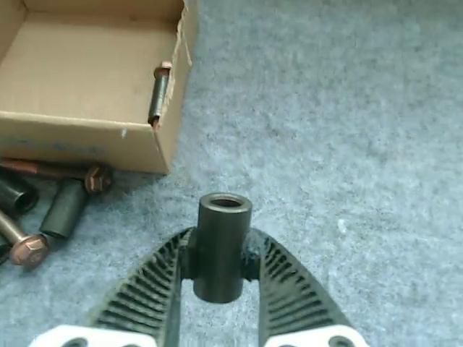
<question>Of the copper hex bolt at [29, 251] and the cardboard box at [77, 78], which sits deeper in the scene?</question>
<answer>The cardboard box</answer>
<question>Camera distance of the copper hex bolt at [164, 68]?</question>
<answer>9.4 in</answer>
